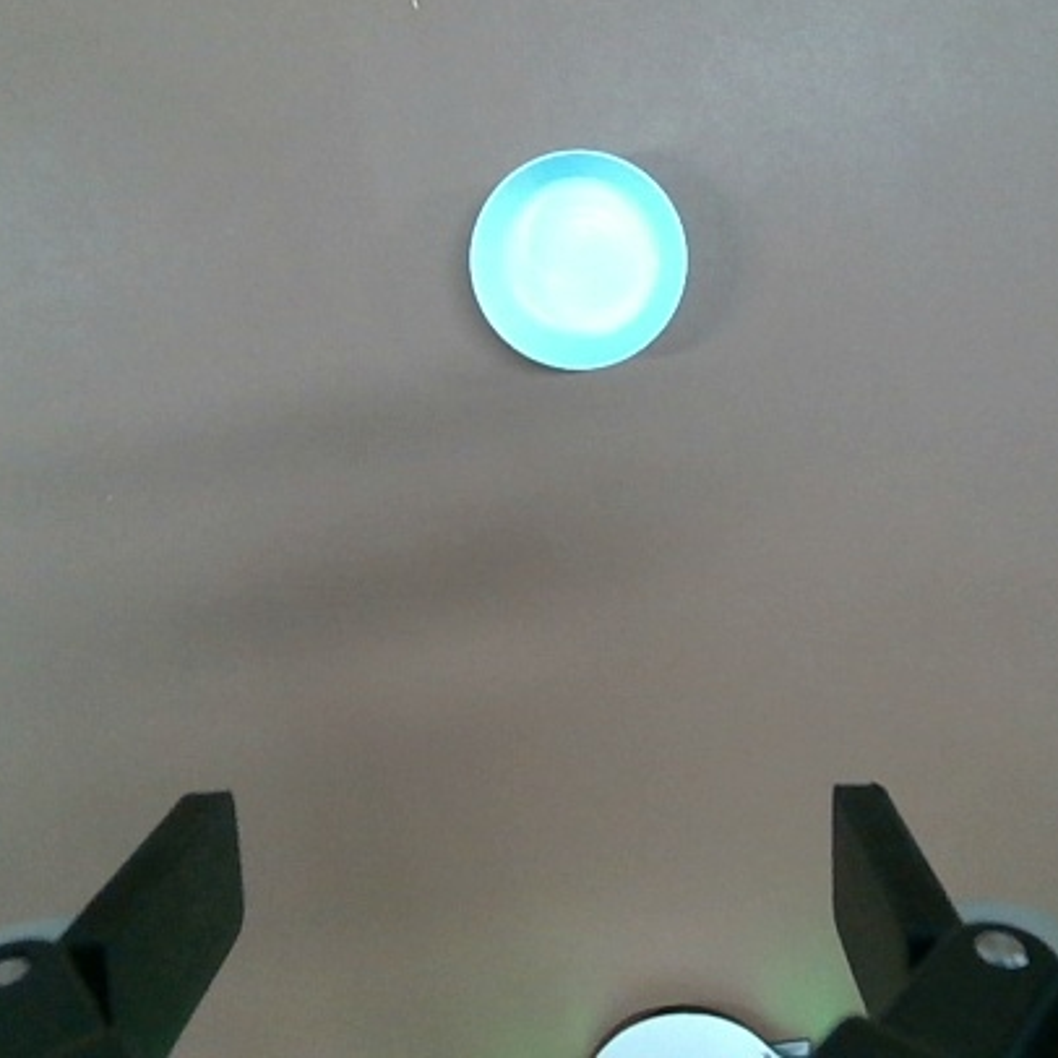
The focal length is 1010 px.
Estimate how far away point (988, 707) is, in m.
0.649
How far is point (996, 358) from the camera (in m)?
0.602
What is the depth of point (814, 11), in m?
0.564
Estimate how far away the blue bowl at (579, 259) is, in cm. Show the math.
True size ≈ 12.4 cm
Opposite edges: (467, 261), (689, 261)
Apparent size = 689 - 467 = 222 px
Distance = focal length * true size / apparent size = 1010 * 12.4 / 222 = 56.4 cm
